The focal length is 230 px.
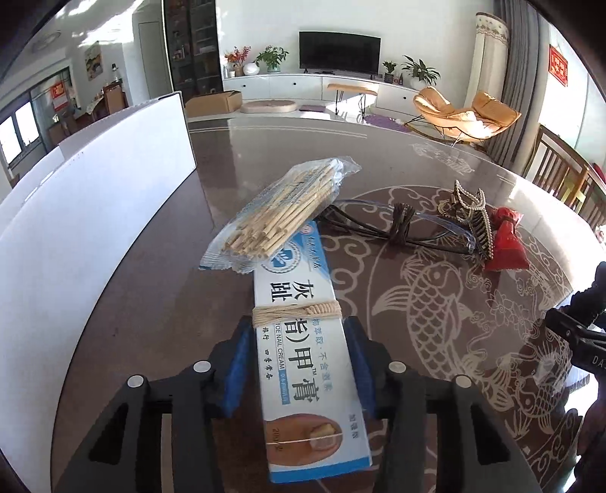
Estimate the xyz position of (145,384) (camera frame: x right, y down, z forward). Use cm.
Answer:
(-5.3, 4.3, 6.1)

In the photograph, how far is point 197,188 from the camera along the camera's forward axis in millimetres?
220

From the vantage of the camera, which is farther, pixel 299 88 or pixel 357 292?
pixel 299 88

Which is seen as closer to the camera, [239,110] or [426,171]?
[426,171]

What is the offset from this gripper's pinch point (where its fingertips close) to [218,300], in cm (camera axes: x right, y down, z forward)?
(-4.8, -1.2, 0.8)

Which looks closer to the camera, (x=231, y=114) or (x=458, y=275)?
(x=458, y=275)

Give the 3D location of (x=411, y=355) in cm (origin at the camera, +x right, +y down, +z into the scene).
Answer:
(6.5, 5.2, 11.4)

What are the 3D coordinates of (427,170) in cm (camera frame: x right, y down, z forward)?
(16.8, -12.1, 25.1)

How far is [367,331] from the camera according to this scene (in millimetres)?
125

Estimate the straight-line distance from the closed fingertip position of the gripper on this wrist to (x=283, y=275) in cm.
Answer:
3.1

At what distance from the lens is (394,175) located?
23.5cm

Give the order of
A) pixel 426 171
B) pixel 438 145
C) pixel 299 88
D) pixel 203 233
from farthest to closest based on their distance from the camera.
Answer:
pixel 299 88 > pixel 438 145 > pixel 426 171 > pixel 203 233

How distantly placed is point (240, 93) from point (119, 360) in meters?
2.867

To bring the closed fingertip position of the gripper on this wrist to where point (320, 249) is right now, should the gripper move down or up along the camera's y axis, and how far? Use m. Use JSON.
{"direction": "up", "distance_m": 0.042}

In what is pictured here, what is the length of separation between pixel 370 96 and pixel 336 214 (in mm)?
2459

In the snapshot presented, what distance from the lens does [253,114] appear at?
2013 mm

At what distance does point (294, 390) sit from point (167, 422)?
0.076m

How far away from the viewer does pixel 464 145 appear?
159.9 centimetres

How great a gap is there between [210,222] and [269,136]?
19.6 centimetres

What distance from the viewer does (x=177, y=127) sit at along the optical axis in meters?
0.192

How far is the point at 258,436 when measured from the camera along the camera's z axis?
89 mm

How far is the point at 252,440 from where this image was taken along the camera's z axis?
0.088 meters

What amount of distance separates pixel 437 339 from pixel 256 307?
0.108m

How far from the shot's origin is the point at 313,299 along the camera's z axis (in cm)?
11.1

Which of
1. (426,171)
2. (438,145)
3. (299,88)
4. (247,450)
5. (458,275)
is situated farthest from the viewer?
(299,88)

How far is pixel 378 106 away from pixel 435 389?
265.8cm

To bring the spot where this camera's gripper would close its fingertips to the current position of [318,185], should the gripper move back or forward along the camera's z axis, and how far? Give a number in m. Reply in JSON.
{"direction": "forward", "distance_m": 0.023}
